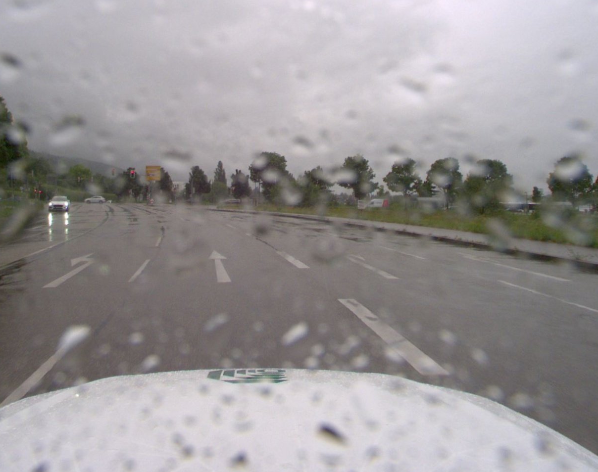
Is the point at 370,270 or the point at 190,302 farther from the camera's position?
the point at 370,270

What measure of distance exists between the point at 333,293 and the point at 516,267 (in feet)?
19.9

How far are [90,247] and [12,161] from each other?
140 feet

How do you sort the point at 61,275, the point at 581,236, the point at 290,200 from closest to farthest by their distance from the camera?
the point at 61,275 → the point at 581,236 → the point at 290,200

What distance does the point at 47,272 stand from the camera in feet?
32.8

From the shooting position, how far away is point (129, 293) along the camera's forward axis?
7793 mm

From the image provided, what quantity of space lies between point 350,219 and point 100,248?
1958 cm

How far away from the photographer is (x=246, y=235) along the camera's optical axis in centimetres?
1888

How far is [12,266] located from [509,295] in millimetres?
10987

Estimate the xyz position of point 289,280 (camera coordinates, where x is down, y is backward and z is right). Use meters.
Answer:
(0.79, -9.00, -0.24)

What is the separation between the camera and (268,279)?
921cm

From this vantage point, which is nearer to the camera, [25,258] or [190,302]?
[190,302]

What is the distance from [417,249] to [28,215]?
35.7m

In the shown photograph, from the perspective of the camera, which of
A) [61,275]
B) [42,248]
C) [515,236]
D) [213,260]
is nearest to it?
[61,275]

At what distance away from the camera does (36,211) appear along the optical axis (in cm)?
4476

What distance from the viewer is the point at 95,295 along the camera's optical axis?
25.0 feet

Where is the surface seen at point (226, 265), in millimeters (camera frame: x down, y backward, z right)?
(645, -10963, -1716)

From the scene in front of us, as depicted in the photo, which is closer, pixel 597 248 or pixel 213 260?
pixel 213 260

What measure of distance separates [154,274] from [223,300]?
2.97m

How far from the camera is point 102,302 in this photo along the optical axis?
708 cm

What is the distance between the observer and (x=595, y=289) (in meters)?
9.17

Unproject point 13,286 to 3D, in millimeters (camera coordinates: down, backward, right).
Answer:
(935, -8497, -5364)

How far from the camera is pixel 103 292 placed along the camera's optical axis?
25.5 feet
